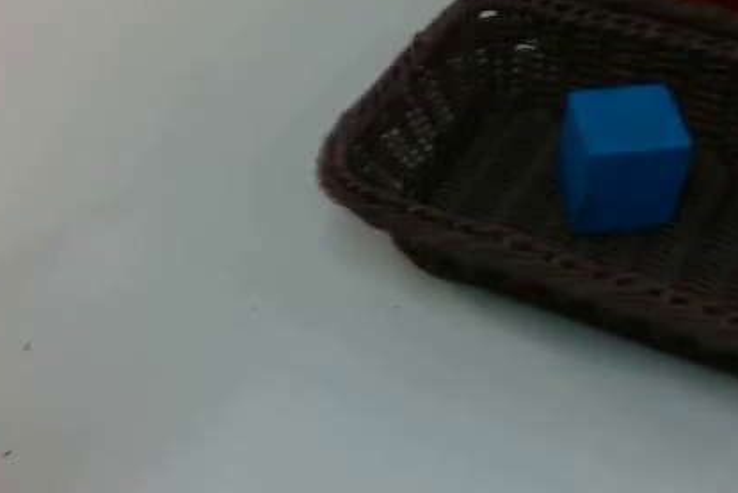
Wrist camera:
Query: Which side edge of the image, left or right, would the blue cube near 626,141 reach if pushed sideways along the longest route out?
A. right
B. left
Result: B. left
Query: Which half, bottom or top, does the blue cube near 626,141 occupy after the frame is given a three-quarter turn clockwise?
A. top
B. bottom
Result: A. top
